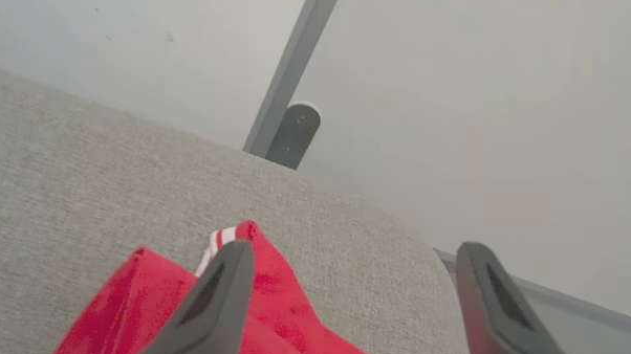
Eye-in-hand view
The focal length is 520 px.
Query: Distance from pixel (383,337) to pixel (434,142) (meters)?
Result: 0.420 m
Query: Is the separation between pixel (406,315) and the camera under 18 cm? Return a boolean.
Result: false
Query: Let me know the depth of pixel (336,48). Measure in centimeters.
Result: 58.5 cm
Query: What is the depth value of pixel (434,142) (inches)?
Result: 27.2 in
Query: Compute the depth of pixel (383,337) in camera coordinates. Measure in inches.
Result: 12.4 in
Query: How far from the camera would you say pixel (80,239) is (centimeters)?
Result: 27.0 cm
